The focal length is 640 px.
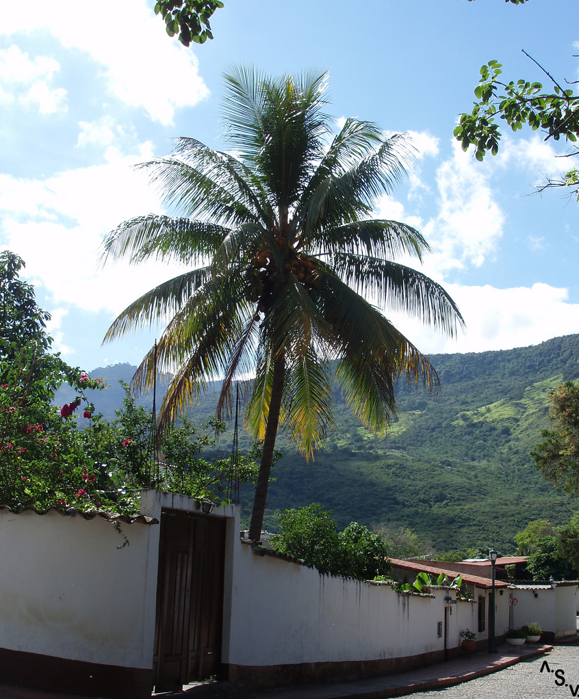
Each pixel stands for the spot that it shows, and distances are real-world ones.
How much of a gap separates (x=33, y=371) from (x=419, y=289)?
6.91m

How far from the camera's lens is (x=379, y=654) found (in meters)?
13.1

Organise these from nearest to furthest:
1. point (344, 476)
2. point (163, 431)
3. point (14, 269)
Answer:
point (163, 431) < point (14, 269) < point (344, 476)

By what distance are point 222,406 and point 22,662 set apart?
5.49 metres

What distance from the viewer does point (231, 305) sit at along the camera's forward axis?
447 inches

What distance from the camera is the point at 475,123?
649 centimetres

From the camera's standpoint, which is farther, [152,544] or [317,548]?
[317,548]

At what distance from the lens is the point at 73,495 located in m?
8.27

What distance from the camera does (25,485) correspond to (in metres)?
8.45

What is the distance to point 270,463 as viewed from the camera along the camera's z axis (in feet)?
35.7

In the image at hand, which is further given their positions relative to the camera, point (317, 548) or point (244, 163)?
point (317, 548)

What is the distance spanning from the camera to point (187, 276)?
11.1m

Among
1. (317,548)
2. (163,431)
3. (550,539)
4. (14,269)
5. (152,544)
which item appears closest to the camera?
(152,544)

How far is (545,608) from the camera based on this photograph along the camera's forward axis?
29.4 m

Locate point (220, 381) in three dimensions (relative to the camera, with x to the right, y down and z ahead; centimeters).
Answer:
(-128, 59, 1197)

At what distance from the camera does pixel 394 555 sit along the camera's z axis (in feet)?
166

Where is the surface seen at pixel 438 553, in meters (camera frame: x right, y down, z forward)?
(14.17, 19.43, 61.48)

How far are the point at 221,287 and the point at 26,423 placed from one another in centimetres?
375

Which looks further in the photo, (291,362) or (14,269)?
(14,269)

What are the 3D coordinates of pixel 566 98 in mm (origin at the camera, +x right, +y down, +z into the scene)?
(2693, -2441, 6235)

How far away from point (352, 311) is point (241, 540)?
4.03 m

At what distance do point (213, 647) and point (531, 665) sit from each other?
48.0ft

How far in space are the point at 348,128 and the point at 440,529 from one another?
211ft
